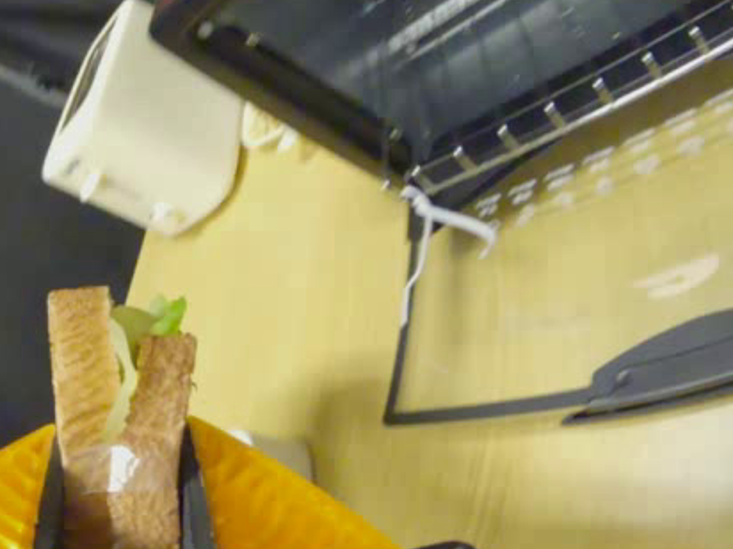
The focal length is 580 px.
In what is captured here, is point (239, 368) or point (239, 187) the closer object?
point (239, 368)

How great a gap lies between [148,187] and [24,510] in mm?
422

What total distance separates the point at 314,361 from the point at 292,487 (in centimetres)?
25.2

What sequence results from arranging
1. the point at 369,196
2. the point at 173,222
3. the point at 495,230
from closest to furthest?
the point at 495,230, the point at 369,196, the point at 173,222

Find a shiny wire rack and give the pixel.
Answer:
[630,71]

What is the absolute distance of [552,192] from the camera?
11.30 inches

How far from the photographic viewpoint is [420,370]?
30.4cm

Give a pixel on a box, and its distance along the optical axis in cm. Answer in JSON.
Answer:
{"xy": [143, 127], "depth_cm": 41.4}

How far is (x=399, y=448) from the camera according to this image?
0.29 meters

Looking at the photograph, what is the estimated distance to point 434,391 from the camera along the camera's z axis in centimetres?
29.2

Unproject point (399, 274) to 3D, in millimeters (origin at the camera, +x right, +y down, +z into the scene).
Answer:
(20, 0, 344)

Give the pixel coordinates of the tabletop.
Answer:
(570, 544)

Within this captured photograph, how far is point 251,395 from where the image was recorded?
393 millimetres

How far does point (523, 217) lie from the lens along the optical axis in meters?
0.30

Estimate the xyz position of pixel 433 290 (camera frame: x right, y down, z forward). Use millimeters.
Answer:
(38, 10, 322)

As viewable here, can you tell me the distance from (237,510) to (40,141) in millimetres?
844

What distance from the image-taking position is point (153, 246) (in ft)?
2.06

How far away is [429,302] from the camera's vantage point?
1.047 ft

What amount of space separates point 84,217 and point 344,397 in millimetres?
639

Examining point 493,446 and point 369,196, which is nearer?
point 493,446

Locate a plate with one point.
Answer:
(296, 459)
